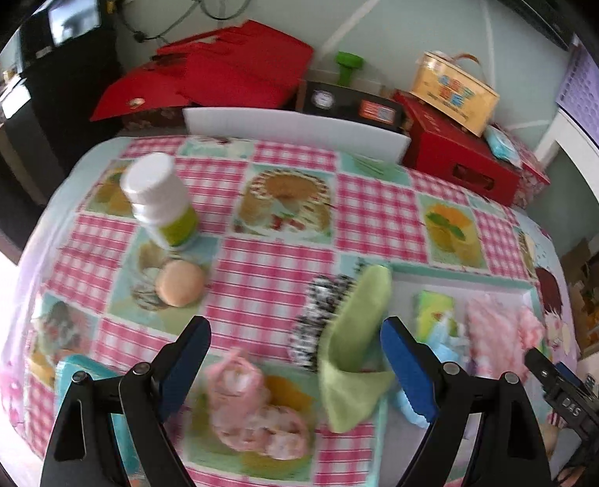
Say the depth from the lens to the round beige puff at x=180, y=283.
The depth is 0.209 metres.
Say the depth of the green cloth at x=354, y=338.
The depth is 0.175 metres.
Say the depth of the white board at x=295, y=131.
The depth is 0.379 metres.
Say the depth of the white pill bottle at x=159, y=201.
The depth is 0.178 metres.
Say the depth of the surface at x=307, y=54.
The depth is 0.417 metres.
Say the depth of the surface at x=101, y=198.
The depth is 0.264 metres.
